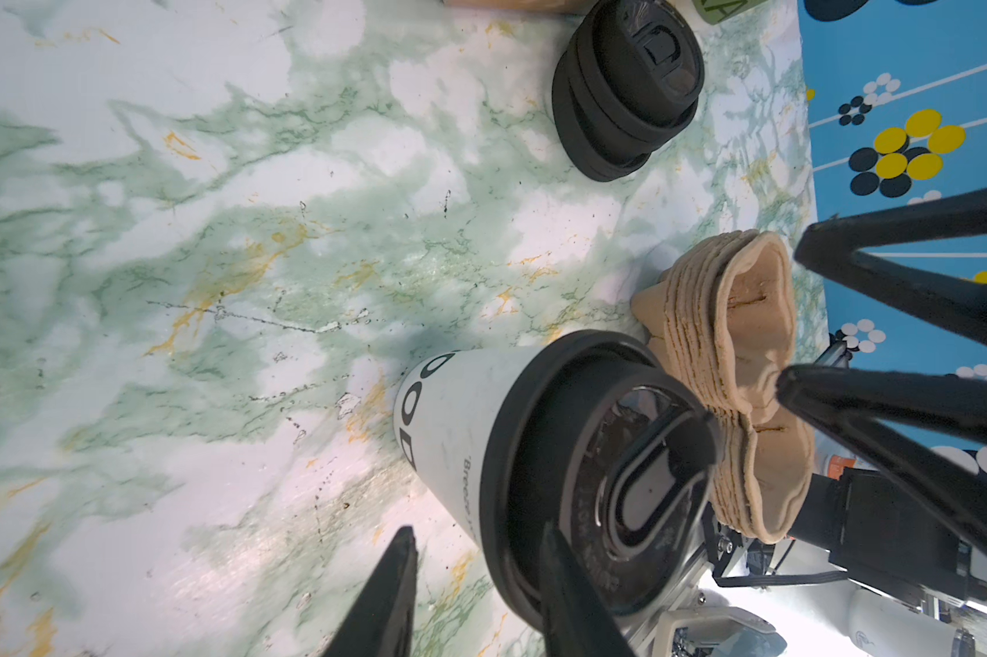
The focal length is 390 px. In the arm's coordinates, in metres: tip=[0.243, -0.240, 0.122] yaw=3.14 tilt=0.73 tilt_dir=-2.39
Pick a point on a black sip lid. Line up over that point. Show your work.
Black sip lid: pixel (628, 78)
Spot straight below the gripper: (343, 438)
Error right in the picture: about 0.140 m
Error up in the picture: about 0.180 m
Picture right, in the arm's axes = (cos(yaw), sin(yaw)) = (cos(3.14), sin(3.14)) = (-1.000, 0.002)
Picture up, in the arm's axes = (-sin(yaw), cos(yaw)) = (-0.002, -1.000)
Move = error right * picture right + error up * picture up = 0.140 * (-1.000, 0.002) + 0.180 * (-0.002, -1.000) = (-0.140, -0.180) m
New position = tip + move = (0.243, -0.240) + (-0.140, -0.180) = (0.103, -0.420) m
Length of the move = sqrt((-0.140)^2 + (-0.180)^2) = 0.228 m
Lined up already (within 0.02 m)? 0.228 >= 0.02, so no
